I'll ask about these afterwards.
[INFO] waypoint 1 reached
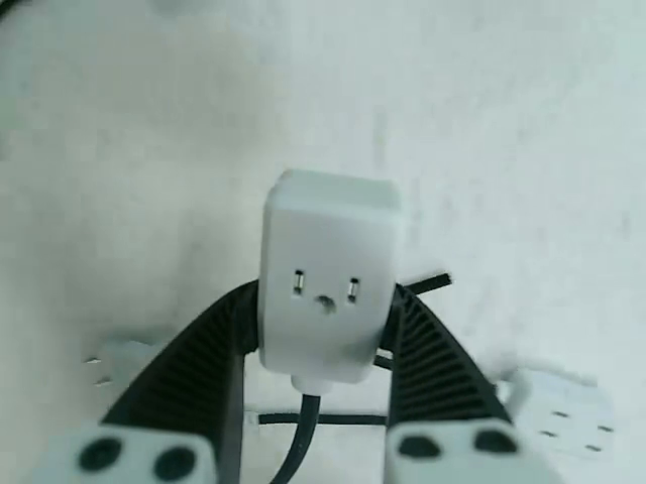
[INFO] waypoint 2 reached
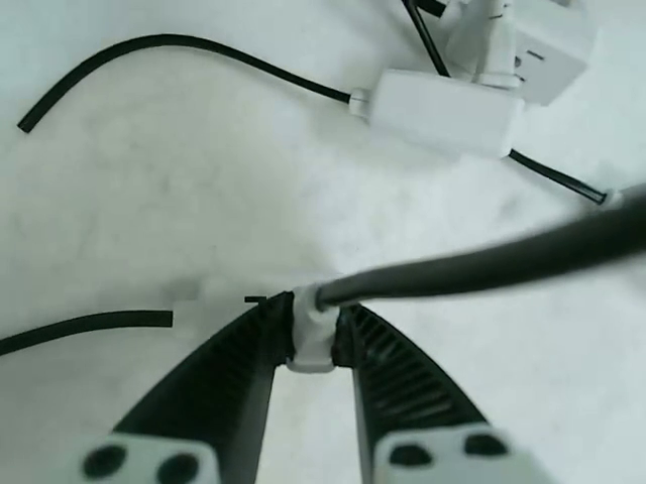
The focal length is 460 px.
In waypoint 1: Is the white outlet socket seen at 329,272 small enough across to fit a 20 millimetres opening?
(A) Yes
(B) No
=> (B) No
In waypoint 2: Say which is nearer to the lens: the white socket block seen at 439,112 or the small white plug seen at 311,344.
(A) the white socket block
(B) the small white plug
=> (B) the small white plug
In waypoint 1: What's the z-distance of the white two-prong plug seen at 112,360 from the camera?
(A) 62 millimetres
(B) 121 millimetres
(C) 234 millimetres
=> (C) 234 millimetres
